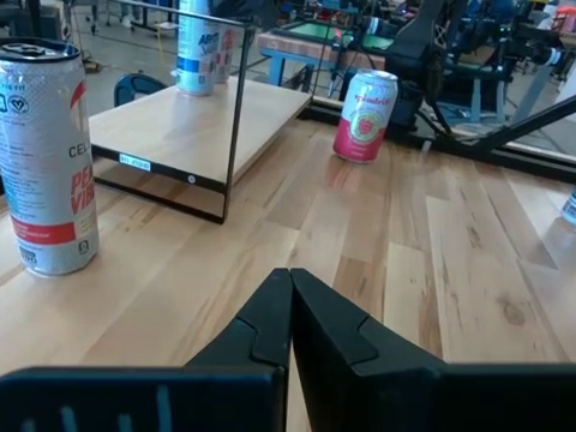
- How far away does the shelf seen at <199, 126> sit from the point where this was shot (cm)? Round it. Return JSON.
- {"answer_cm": 47}
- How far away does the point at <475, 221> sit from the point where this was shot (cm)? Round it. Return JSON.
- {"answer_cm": 50}
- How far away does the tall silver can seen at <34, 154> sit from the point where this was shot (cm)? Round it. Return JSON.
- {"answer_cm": 23}
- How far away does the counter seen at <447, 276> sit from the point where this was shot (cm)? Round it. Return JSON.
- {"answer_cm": 38}
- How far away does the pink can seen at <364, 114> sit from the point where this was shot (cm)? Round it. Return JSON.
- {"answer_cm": 54}
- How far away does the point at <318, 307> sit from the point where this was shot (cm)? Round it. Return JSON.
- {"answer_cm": 8}
